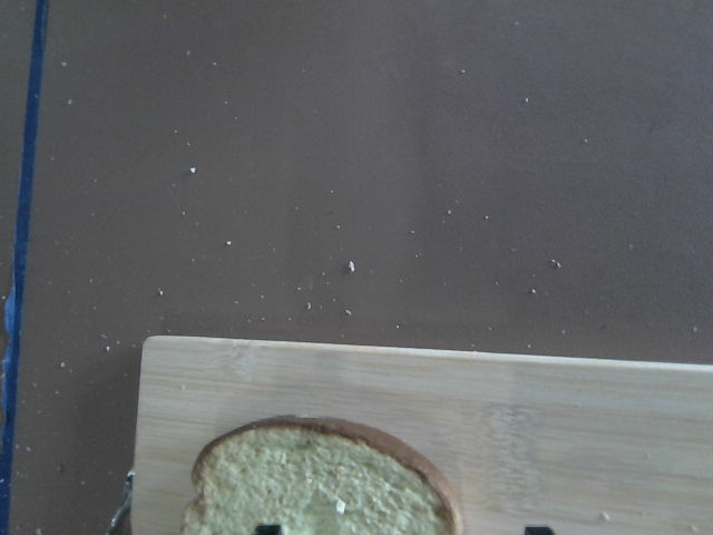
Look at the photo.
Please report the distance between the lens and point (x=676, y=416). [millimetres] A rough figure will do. Somewhere near 176 millimetres.
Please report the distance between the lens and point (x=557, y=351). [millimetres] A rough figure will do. Maybe 203 millimetres.
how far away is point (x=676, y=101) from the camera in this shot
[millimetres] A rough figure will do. 199 millimetres from the camera.
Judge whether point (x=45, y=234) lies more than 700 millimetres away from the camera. no
